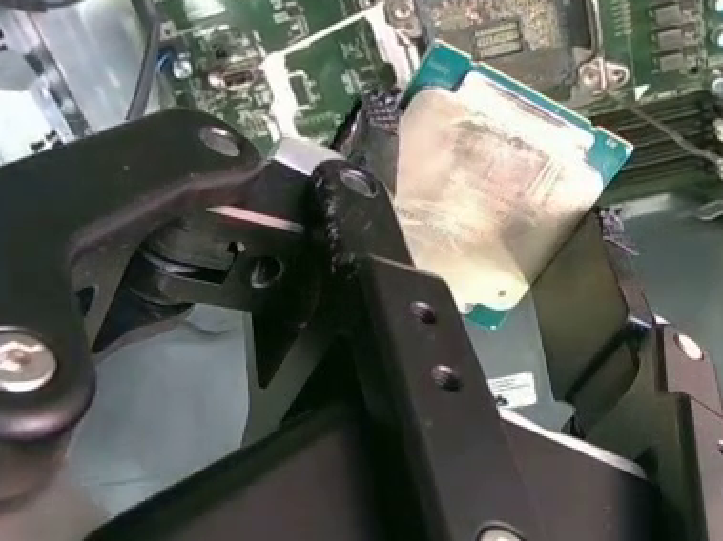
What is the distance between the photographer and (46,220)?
79 mm

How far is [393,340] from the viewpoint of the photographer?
0.081 meters

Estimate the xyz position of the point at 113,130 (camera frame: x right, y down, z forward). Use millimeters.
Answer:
(-31, -18, 97)

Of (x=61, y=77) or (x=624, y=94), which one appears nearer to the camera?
(x=624, y=94)

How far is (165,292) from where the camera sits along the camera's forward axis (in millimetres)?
102

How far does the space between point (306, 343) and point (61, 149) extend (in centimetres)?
3.7

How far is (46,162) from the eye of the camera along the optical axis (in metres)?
0.086

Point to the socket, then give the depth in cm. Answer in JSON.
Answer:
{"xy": [493, 18], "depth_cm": 30.0}

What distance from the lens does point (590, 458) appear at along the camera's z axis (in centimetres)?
8.8

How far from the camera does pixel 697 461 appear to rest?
0.282 feet

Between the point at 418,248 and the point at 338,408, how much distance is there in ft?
0.255

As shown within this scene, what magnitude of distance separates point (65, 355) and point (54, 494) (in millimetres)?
12

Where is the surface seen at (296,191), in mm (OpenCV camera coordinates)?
(-10, -12, 115)

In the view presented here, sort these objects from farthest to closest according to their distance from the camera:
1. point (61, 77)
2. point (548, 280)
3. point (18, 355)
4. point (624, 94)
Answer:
point (61, 77) → point (624, 94) → point (548, 280) → point (18, 355)

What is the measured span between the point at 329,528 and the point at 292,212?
5.5 centimetres

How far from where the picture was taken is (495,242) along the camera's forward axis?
0.151 meters

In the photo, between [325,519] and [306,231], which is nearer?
[325,519]

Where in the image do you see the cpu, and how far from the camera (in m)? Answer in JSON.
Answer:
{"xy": [502, 193], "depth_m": 0.145}

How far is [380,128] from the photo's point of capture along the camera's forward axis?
0.135m
